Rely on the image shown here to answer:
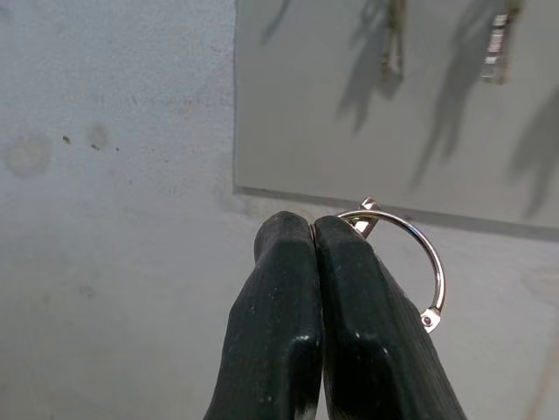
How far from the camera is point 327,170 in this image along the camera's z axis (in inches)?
10.87

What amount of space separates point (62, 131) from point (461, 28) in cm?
35.5

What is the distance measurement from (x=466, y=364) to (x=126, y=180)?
353mm

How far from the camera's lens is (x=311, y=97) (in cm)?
26.0

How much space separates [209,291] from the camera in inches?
14.40

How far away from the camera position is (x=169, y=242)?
36.0 cm

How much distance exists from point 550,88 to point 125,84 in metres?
0.316

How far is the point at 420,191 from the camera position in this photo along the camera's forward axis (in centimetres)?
25.8

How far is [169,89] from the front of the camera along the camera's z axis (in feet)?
0.982

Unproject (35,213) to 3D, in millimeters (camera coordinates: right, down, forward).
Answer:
(-275, 8, 407)

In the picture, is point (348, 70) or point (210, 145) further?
point (210, 145)

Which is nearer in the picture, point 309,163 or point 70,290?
point 309,163

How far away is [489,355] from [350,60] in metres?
0.260

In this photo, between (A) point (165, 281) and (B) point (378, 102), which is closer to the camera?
(B) point (378, 102)

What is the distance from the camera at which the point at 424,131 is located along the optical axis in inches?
9.53

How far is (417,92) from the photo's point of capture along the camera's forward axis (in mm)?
235

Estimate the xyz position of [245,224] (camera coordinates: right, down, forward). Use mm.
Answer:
(-27, 16, 322)
